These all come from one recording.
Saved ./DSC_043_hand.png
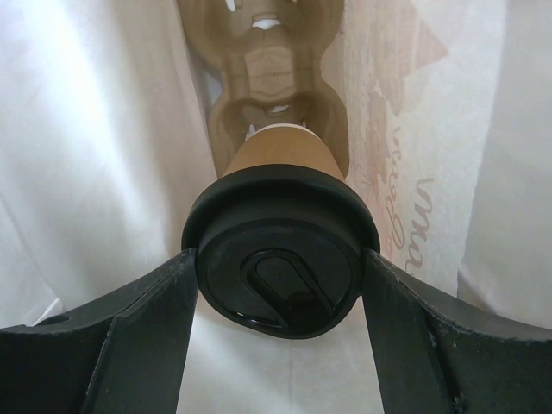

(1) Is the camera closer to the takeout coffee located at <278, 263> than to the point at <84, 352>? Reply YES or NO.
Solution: NO
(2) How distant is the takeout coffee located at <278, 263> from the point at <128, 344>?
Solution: Roughly 6.6 centimetres
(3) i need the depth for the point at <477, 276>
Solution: Roughly 9.7 centimetres
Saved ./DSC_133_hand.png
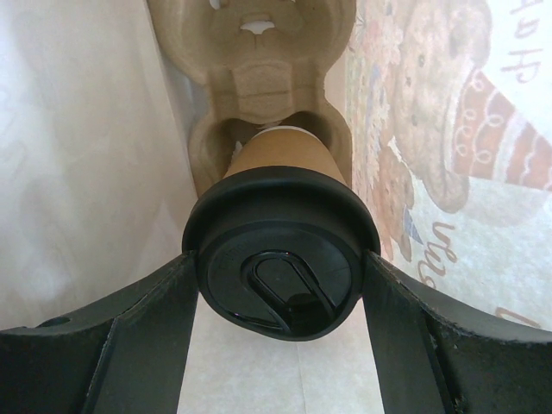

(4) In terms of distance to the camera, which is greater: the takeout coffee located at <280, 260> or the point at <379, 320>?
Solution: The takeout coffee located at <280, 260>
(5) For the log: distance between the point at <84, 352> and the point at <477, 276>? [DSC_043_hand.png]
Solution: Roughly 10.0 centimetres
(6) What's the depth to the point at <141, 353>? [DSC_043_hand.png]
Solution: Roughly 8.6 centimetres
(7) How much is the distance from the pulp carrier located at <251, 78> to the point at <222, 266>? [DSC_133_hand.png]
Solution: Roughly 10.5 centimetres
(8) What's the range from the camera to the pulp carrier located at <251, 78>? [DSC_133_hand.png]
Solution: Roughly 18.1 centimetres
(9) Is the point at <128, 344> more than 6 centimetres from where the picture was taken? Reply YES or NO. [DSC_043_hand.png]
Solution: YES
